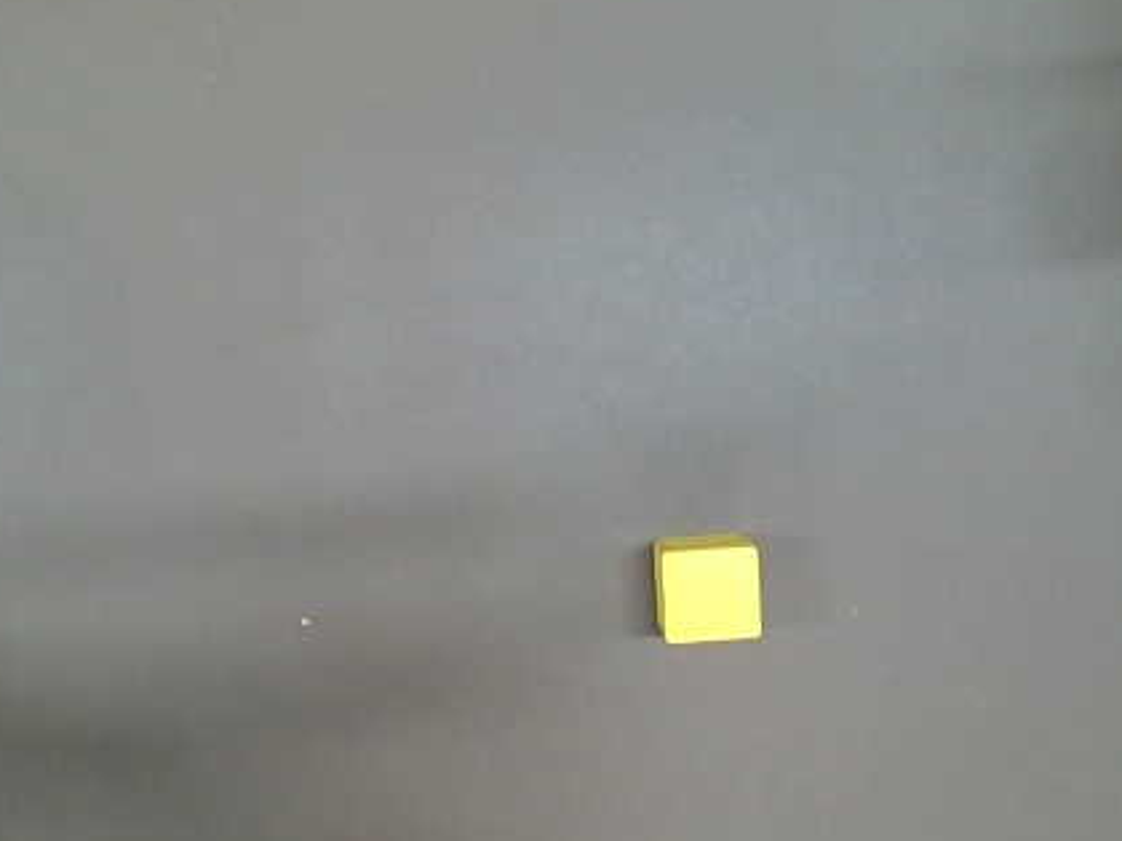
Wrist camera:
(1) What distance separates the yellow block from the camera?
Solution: approximately 530 millimetres
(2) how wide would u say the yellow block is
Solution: approximately 52 millimetres
